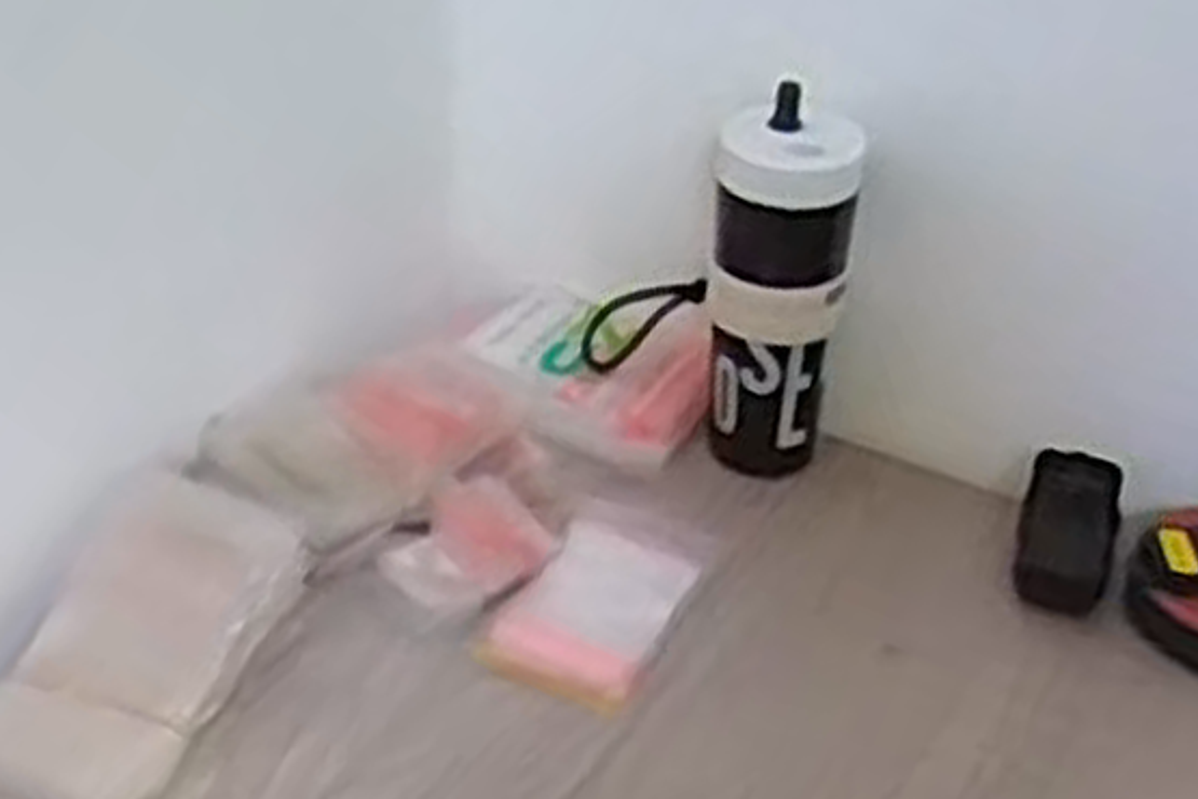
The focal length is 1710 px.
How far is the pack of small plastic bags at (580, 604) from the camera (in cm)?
99.5
